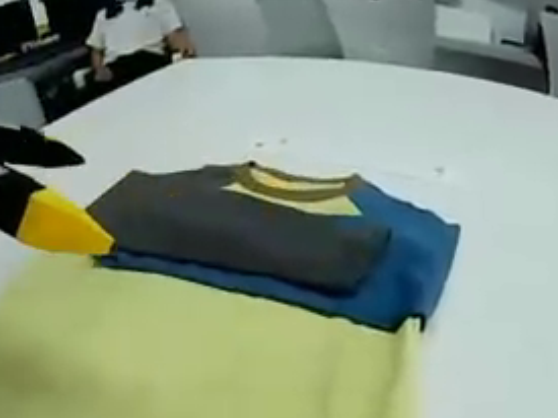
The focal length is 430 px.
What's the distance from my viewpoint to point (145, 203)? 16.6 inches
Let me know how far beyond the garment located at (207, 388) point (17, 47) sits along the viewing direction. 87.1 inches
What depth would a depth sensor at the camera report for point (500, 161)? 20.7 inches
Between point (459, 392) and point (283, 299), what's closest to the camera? point (459, 392)
